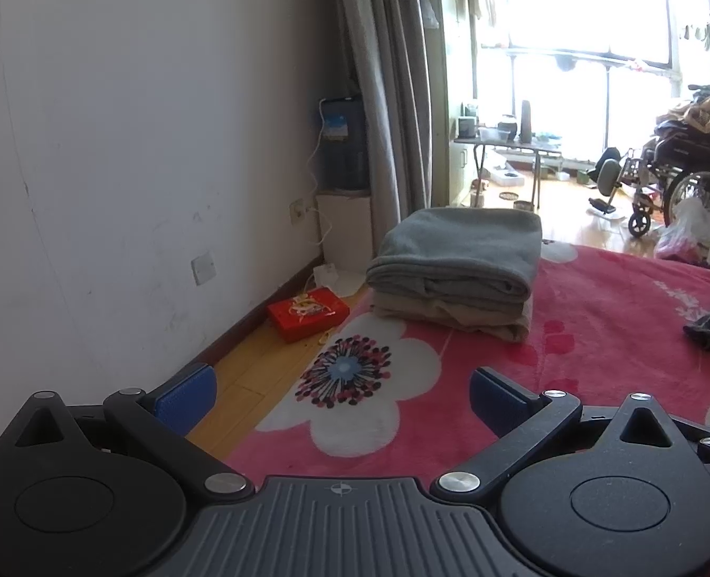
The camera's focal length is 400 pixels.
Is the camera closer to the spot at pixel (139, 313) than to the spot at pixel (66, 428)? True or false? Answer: False.
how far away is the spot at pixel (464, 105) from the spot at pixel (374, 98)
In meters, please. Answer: 0.97 m.
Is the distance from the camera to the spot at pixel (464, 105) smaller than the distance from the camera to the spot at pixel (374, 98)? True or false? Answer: False.
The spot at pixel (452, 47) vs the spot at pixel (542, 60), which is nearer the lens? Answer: The spot at pixel (452, 47).
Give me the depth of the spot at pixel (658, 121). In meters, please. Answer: 1.60 m.
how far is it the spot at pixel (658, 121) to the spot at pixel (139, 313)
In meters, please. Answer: 2.64 m.
